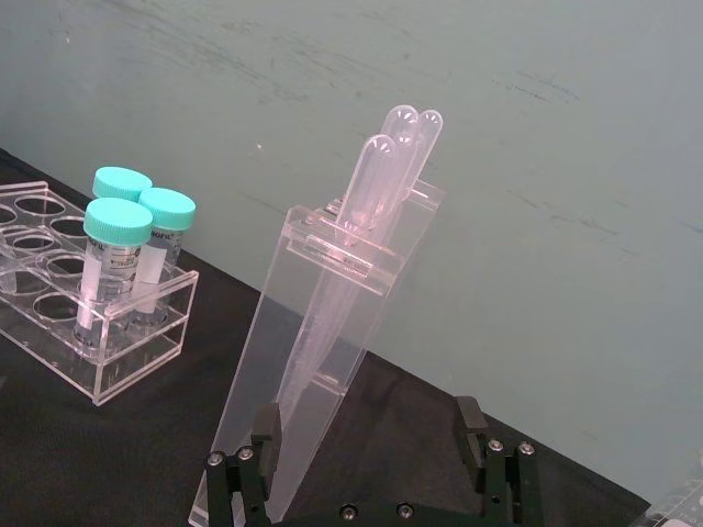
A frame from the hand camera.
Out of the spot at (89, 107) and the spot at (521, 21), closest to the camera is the spot at (521, 21).
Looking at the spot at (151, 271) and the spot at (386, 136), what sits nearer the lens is the spot at (386, 136).
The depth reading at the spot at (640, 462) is sixty-six centimetres.
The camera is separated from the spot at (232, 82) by sixty-eight centimetres.
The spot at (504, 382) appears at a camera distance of sixty-nine centimetres.
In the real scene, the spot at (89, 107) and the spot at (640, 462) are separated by one hundred ten centimetres, point to point.
